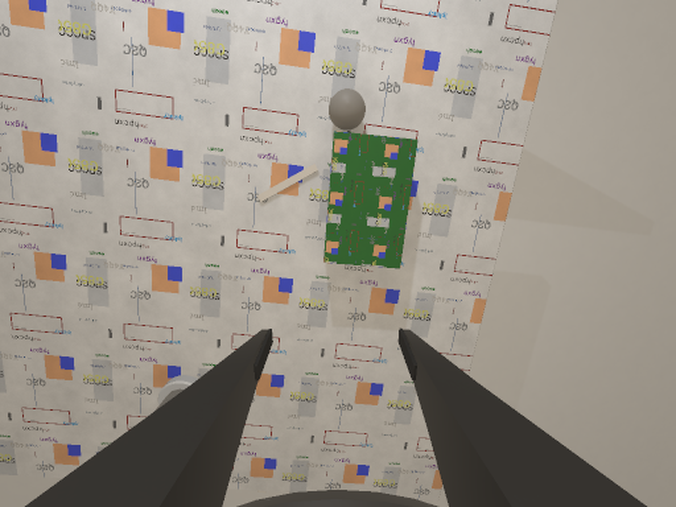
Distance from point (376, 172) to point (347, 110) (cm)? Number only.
9.8
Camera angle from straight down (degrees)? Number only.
12
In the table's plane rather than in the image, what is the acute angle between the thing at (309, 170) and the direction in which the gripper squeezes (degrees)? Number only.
28
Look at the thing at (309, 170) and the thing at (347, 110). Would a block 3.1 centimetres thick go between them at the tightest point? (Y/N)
Y.
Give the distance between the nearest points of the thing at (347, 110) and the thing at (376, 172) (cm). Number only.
1.3
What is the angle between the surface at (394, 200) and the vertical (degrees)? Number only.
90
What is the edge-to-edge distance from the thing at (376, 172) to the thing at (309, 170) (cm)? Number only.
2.1
